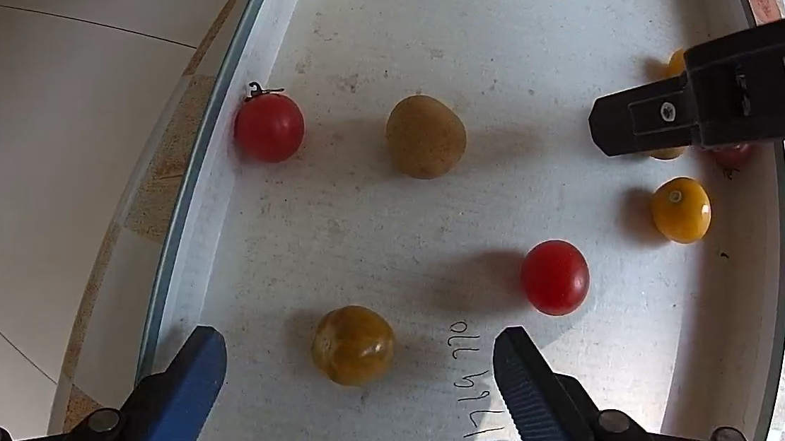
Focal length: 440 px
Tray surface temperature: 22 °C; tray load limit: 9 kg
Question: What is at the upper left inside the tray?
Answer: A red tomato with a stem

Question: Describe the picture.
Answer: Gripper fingers reach over a pale, shallow tray holding scattered red and yellow tomatoes and a brown, potato-like item, with tiled floor at the left.

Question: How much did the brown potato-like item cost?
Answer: Can't tell from the photo

Question: Quick check: width of the brownish-yellow tomato @ 353,346?
Answer: 2.3 centimeters

Question: What is the distance between the camera and the stemmed red tomato @ 269,127?
Answer: 12.9 centimeters

Question: Find the distance between the brownish-yellow tomato @ 353,346 and the camera.
Answer: 11.3 centimeters

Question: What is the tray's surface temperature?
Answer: The tray's surface temperature is 22 °C.

